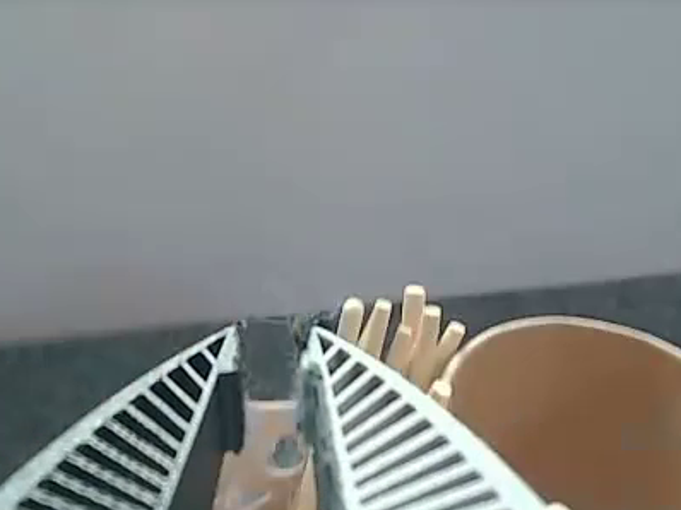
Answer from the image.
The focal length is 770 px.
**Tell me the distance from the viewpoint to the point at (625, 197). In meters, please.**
Roughly 0.500 m

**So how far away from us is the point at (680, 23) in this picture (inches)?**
Roughly 16.8 in

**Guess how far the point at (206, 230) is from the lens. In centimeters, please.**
Roughly 42.3 cm

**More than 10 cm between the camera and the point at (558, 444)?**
Yep

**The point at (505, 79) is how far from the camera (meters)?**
Roughly 0.417 m

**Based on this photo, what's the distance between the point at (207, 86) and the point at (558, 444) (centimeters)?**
Roughly 23.1 cm

